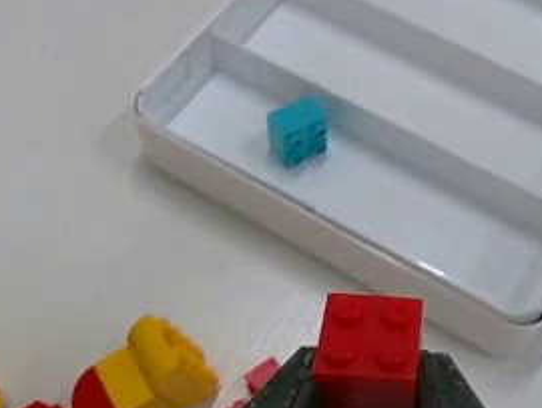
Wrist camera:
Query: distance camera the single teal brick at pixel (296, 131)
Reply in plain English.
Result: The estimated depth of the single teal brick at pixel (296, 131) from the camera is 18.6 in.
Query: How far from the camera would you say the red brick at pixel (370, 368) is? Reply in plain English.
Result: From the lens, the red brick at pixel (370, 368) is about 4.7 in away.
Query: Where along the depth axis is the point at (209, 63), counting from the camera? Reply in plain English.
Result: The photo places the point at (209, 63) at a depth of 20.9 in.
Query: Is the point at (259, 67) more than 12 in from where the picture was taken? True or false?
Result: True
